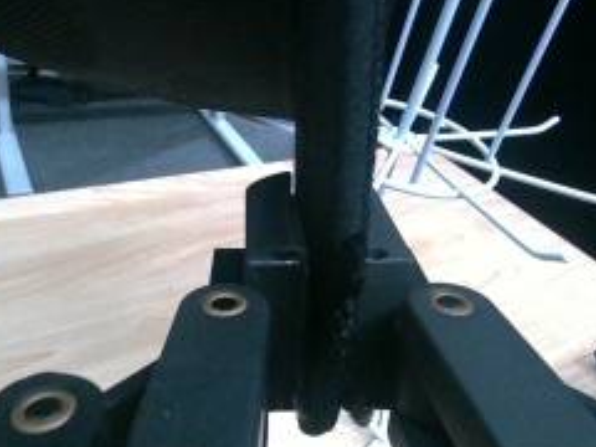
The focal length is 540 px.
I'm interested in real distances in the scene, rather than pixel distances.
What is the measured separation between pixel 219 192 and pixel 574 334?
1.212 feet

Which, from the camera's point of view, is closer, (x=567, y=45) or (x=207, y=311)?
(x=207, y=311)

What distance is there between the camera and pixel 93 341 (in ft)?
1.25

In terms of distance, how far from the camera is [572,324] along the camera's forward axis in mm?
532

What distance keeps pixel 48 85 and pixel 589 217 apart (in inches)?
72.05

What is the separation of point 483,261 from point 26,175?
1.32 meters

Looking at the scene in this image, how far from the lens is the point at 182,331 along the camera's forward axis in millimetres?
68

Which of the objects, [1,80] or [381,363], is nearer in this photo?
[381,363]

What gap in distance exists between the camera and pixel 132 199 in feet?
1.74

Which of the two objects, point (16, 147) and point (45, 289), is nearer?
point (45, 289)

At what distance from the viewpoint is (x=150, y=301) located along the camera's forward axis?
0.43m

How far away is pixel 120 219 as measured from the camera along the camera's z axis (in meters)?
0.50

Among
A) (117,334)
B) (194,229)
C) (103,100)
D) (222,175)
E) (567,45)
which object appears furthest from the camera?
(103,100)

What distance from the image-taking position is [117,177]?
1.58 meters

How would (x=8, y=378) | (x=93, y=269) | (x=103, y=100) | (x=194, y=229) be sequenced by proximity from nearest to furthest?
(x=8, y=378) → (x=93, y=269) → (x=194, y=229) → (x=103, y=100)

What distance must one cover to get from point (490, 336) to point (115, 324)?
1.222ft

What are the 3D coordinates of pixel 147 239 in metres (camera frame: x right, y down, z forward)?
(-0.138, 0.015, 0.486)

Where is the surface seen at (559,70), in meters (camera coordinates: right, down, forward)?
(0.580, -0.341, 1.229)

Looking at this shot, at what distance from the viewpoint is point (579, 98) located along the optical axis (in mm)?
1201

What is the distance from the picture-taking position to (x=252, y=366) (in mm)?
62

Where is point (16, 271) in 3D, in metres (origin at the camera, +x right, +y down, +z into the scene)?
(-0.226, 0.039, 0.416)

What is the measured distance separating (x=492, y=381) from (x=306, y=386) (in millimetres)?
33

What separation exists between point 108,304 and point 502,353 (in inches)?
15.33
